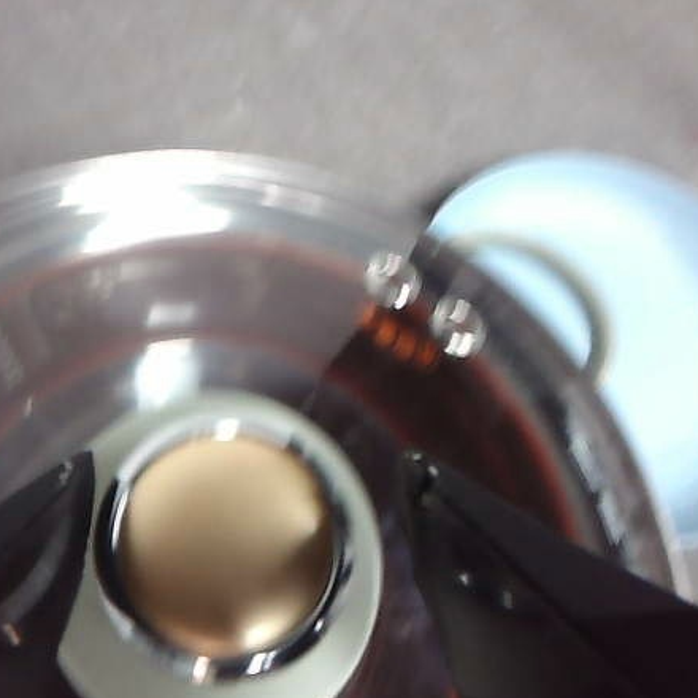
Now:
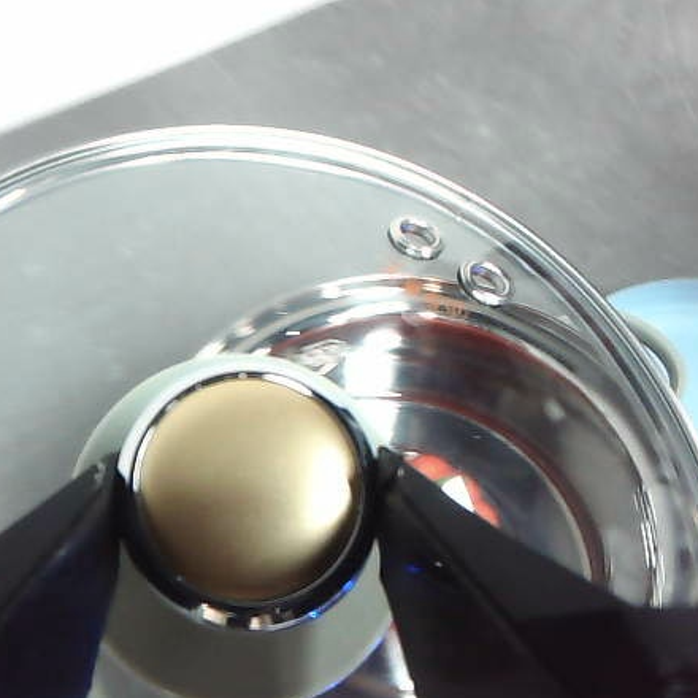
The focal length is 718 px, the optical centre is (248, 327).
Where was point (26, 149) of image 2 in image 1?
out of view
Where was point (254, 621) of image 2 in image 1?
moved
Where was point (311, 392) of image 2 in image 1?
moved
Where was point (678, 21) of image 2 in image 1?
out of view
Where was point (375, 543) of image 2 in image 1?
on the gripper
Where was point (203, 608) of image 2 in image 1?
moved
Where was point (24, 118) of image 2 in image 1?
out of view
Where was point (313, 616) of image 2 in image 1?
moved
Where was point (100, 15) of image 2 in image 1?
out of view
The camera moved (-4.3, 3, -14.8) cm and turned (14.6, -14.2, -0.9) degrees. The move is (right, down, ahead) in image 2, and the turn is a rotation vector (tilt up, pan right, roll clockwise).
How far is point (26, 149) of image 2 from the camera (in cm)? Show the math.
Match in image 1: out of view, so can't triangulate
Depth ≈ 71.2 cm
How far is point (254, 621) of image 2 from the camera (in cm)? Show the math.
Match in image 1: it moved, so can't triangulate
Depth ≈ 10.8 cm
